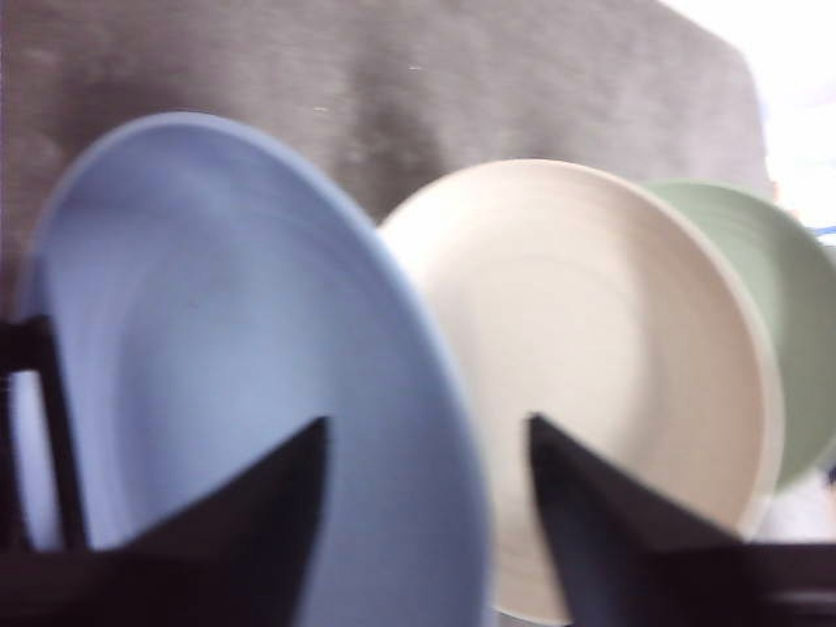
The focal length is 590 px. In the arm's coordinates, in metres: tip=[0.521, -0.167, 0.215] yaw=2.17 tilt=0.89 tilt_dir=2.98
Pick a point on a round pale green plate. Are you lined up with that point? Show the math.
Round pale green plate: at (788, 273)
Spot straight below the gripper: (229, 459)
Error right in the picture ~ 0.274 m
Error up in the picture ~ 0.098 m
Picture right, in the arm's axes = (cos(yaw), sin(yaw)) = (cos(2.17), sin(2.17)) = (-0.564, 0.826)
Picture up, in the arm's axes = (-sin(yaw), cos(yaw)) = (-0.826, -0.564)
Move = error right * picture right + error up * picture up = 0.274 * (-0.564, 0.826) + 0.098 * (-0.826, -0.564) = (-0.235, 0.171) m
New position = tip + move = (0.521, -0.167) + (-0.235, 0.171) = (0.286, 0.004) m
Length of the move = sqrt((-0.235)**2 + 0.171**2) = 0.291 m
Lined up (within 0.02 m)? 0.291 >= 0.02, so no
